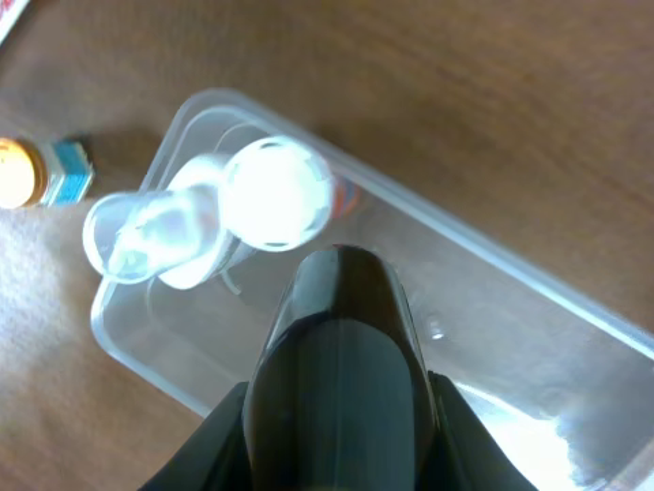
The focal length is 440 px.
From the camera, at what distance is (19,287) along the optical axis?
1.071 ft

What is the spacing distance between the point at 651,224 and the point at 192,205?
9.74 inches

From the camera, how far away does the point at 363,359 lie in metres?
0.07

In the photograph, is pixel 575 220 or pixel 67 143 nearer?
pixel 575 220

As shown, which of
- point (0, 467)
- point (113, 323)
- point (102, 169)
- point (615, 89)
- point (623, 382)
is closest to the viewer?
point (113, 323)

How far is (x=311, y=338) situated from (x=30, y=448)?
1.310ft

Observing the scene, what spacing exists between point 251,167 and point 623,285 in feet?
0.77

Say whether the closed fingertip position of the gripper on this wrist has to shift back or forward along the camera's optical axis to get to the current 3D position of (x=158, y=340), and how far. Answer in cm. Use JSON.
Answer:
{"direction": "forward", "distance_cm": 13.1}

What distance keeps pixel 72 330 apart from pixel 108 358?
0.03 meters

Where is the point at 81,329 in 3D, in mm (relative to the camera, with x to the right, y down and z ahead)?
(-184, 63, 325)

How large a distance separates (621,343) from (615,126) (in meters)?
0.13

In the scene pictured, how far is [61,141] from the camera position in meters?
0.30

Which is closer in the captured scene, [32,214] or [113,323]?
[113,323]

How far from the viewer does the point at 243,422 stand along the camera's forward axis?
0.235 ft

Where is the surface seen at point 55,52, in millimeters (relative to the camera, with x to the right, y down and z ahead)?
(-181, -128, 287)

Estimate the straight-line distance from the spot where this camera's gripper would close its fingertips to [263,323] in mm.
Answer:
209

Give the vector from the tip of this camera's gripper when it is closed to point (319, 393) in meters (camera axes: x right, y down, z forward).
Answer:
(0.001, -0.012, -0.026)

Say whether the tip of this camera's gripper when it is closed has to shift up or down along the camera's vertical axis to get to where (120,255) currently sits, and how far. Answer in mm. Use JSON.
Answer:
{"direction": "up", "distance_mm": 31}

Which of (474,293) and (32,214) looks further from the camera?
(32,214)

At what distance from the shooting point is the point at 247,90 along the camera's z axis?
27.2 centimetres

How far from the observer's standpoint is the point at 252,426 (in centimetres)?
7.0

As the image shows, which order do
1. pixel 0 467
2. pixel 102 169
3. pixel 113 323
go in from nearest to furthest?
pixel 113 323 < pixel 102 169 < pixel 0 467

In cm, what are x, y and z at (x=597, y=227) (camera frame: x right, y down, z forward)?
(15.5, -1.1, 25.4)

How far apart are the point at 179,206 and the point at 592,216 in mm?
225

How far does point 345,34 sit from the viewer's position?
25.7 cm

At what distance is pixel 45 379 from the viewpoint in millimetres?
339

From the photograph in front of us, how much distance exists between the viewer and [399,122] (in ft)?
0.86
